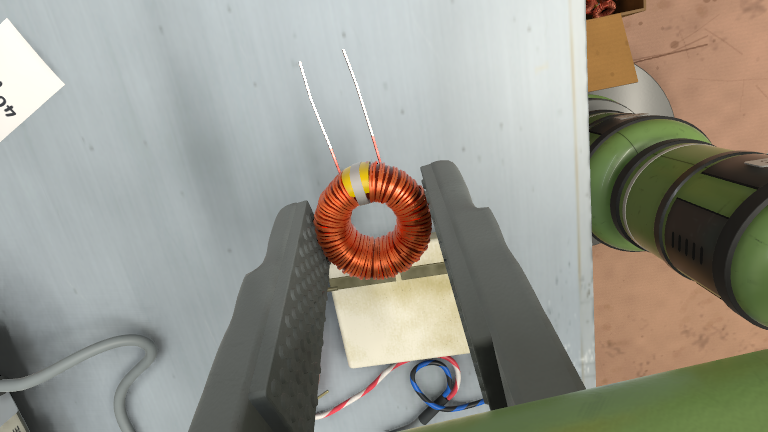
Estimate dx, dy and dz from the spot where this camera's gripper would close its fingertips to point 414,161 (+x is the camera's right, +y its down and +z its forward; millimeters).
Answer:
(21, -22, 86)

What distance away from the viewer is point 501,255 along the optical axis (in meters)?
0.083

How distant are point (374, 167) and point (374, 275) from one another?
3.3 cm

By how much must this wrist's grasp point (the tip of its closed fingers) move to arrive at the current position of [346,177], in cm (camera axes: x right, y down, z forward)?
(-0.7, -0.3, -2.6)

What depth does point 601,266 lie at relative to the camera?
3.270ft

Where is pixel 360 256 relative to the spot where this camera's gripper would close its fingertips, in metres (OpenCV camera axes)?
(-0.003, 0.020, -0.020)

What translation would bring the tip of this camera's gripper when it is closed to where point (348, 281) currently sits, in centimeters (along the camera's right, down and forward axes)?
(-1.6, 4.5, 9.2)

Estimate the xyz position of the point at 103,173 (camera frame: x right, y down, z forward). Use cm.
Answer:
(-16.1, -2.4, 23.8)

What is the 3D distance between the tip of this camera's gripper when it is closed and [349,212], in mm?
24

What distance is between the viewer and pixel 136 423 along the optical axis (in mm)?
292

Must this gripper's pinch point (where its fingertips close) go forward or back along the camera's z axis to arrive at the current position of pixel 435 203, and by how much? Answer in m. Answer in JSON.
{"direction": "back", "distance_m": 0.039}

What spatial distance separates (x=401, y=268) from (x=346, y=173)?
3.3 cm

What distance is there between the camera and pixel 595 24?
604mm

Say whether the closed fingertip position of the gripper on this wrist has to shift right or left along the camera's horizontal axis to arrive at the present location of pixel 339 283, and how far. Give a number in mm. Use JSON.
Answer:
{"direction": "left", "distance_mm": 21}

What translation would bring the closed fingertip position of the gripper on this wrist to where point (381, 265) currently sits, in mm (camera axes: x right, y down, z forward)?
(3, 23, -20)

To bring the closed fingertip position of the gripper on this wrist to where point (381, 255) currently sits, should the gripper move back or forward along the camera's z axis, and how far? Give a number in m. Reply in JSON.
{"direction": "back", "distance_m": 0.019}

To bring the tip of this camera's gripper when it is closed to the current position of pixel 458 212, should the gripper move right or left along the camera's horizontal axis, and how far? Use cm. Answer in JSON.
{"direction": "right", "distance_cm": 2.2}

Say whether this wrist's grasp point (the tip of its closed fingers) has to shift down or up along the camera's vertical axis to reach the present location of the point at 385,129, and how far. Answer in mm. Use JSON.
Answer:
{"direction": "up", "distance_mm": 39}

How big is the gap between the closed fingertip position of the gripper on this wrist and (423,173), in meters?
0.028

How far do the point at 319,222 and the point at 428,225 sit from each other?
0.032 metres
